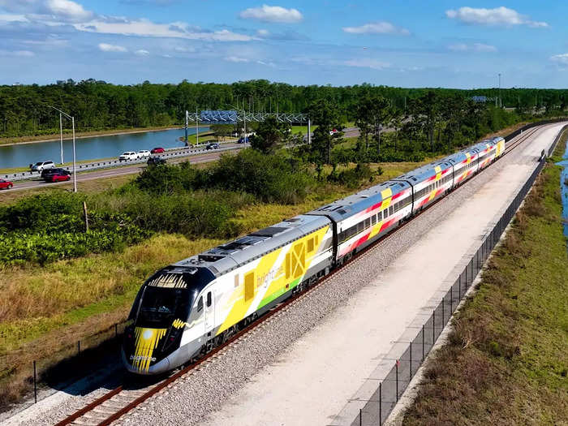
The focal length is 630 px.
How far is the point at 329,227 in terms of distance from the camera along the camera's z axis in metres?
33.9

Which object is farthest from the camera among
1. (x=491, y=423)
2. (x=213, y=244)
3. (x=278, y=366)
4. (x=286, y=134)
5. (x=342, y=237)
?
(x=286, y=134)

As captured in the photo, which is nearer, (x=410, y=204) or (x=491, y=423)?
(x=491, y=423)

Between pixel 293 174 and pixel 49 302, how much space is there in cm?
4182

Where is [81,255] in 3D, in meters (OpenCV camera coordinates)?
(-13.18, 2.75, 40.94)

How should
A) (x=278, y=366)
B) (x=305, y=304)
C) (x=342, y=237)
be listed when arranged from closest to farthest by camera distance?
(x=278, y=366)
(x=305, y=304)
(x=342, y=237)

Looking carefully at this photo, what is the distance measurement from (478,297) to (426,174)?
2579 centimetres

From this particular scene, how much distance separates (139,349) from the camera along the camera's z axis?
21047 mm

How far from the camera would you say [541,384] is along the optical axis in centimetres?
2372

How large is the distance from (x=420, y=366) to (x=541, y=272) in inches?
810

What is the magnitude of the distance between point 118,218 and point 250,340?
82.6ft

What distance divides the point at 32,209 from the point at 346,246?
23.6 metres

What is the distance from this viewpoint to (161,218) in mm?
49969

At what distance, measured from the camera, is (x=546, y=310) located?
3316cm

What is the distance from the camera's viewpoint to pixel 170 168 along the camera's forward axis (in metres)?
63.9

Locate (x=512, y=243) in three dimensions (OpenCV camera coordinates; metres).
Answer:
(16.00, 2.16, 44.06)

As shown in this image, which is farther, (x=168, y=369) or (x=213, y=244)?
(x=213, y=244)

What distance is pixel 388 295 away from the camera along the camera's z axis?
105 feet

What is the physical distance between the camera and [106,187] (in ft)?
240

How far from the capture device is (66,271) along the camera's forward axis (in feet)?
122

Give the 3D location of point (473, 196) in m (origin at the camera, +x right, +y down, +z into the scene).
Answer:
(20.03, -1.72, 66.50)

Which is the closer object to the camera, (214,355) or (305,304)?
(214,355)

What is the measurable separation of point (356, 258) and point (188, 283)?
63.7 feet
